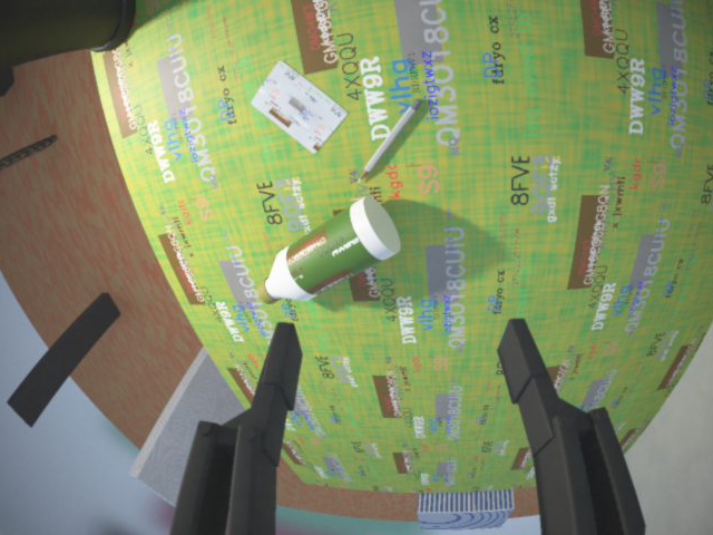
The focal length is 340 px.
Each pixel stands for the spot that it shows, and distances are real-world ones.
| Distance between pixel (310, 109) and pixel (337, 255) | 0.14 m |
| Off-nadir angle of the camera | 35° |
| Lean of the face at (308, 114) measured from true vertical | 90° |
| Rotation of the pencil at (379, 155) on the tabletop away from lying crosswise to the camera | 57° |
